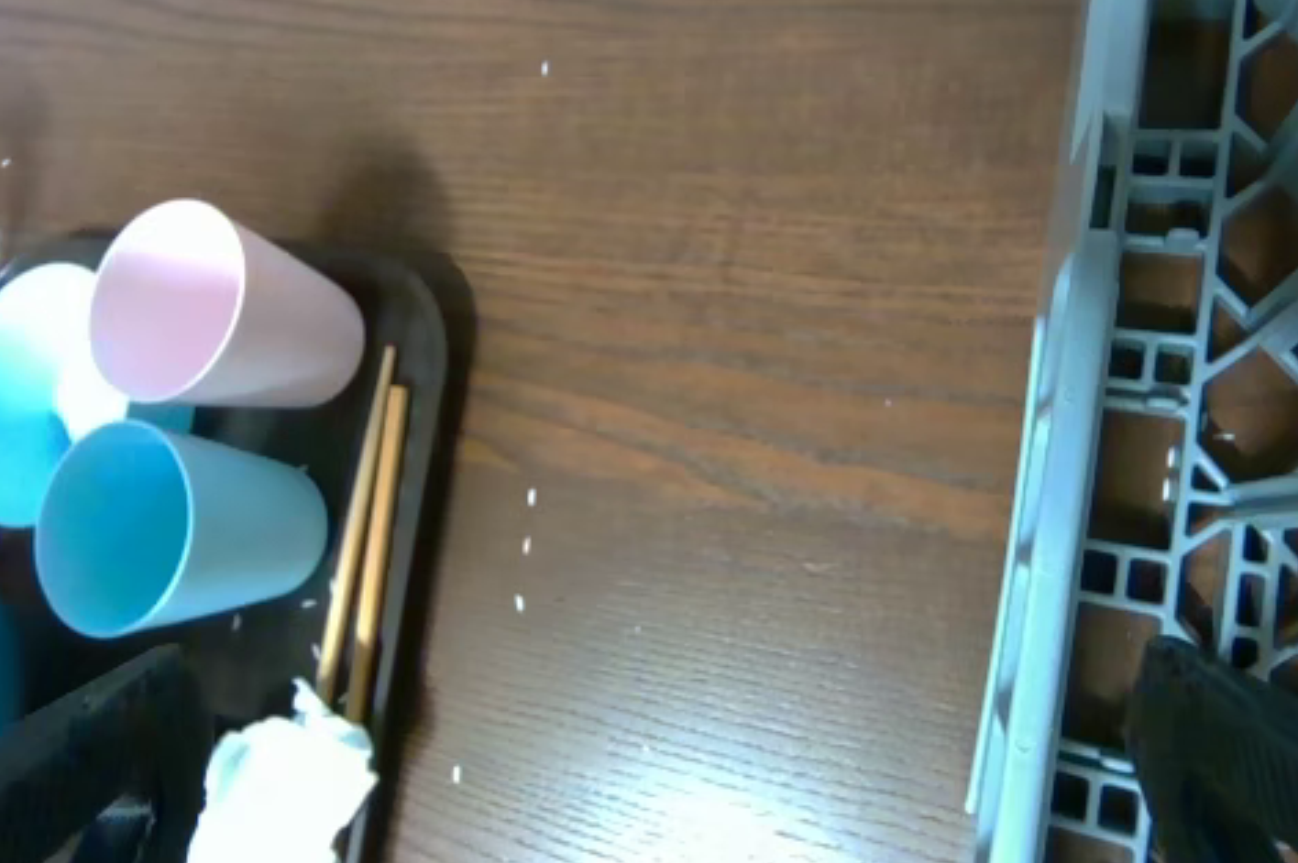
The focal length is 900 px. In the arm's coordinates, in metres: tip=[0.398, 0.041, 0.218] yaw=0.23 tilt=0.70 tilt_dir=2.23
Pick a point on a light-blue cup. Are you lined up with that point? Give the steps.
Light-blue cup: at (224, 504)
Spot straight below the gripper: (900, 620)
Gap right in the picture ~ -0.230 m
Gap up in the picture ~ 0.039 m
Picture right, in the arm's axes = (cos(yaw), sin(yaw)) = (cos(0.23), sin(0.23)) = (0.974, 0.228)
Picture up, in the arm's axes = (-sin(yaw), cos(yaw)) = (-0.228, 0.974)
Move = gap right * picture right + gap up * picture up = -0.230 * (0.974, 0.228) + 0.039 * (-0.228, 0.974) = (-0.233, -0.014) m
Target = tip + move = (0.398, 0.041) + (-0.233, -0.014) = (0.165, 0.027) m
Length of the move = sqrt((-0.233)**2 + (-0.014)**2) = 0.233 m
Lined up (within 0.02 m)? 0.233 >= 0.02, so no
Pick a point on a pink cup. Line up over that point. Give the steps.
Pink cup: at (240, 311)
Spot straight below the gripper: (900, 620)
Gap right in the picture ~ -0.215 m
Gap up in the picture ~ 0.105 m
Picture right, in the arm's axes = (cos(yaw), sin(yaw)) = (cos(0.23), sin(0.23)) = (0.974, 0.228)
Picture up, in the arm's axes = (-sin(yaw), cos(yaw)) = (-0.228, 0.974)
Move = gap right * picture right + gap up * picture up = -0.215 * (0.974, 0.228) + 0.105 * (-0.228, 0.974) = (-0.233, 0.053) m
Target = tip + move = (0.398, 0.041) + (-0.233, 0.053) = (0.165, 0.094) m
Length of the move = sqrt((-0.233)**2 + 0.053**2) = 0.239 m
Lined up before the move (within 0.02 m)? 0.239 >= 0.02, so no
